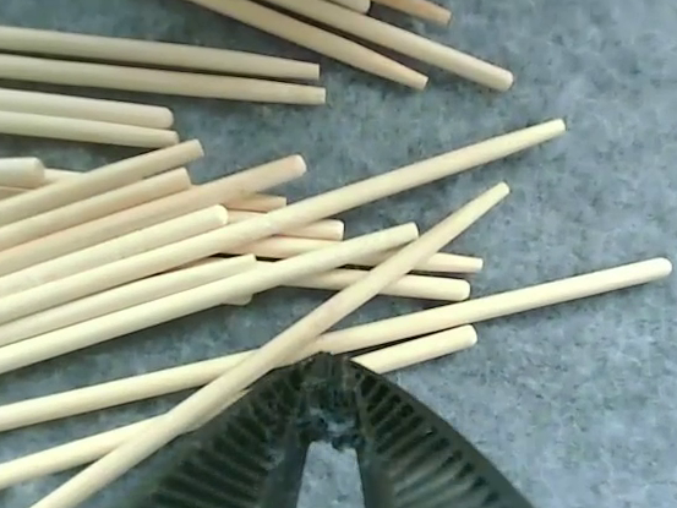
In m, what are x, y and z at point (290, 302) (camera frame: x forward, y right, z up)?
(0.143, -0.012, -0.013)

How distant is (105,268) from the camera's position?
0.132 metres

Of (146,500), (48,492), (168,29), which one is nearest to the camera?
(146,500)

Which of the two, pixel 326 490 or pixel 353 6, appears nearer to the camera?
pixel 326 490

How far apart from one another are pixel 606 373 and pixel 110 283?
127 millimetres

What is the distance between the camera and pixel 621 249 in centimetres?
15.0

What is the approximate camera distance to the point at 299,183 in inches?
5.85

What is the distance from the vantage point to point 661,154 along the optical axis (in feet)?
0.511

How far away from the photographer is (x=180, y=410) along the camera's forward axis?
128 mm

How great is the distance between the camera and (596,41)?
0.162 meters

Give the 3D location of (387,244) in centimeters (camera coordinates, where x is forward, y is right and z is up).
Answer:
(13.6, 1.2, 0.2)

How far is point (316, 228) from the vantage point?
0.141 meters

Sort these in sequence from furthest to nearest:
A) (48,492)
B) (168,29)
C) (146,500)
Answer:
(168,29) > (48,492) > (146,500)

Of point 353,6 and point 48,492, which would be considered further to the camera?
point 353,6

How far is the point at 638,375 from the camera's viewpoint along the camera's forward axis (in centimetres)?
14.3

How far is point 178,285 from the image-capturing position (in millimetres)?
134

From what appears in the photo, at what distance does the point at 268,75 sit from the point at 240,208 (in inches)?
1.56

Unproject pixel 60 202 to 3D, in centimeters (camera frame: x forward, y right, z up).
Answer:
(13.5, -6.5, 1.2)

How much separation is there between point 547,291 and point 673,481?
0.193 feet

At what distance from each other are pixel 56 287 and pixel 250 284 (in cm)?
4.4

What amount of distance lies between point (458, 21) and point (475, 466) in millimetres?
126

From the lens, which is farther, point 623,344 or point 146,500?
point 623,344

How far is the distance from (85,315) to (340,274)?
6.0 cm
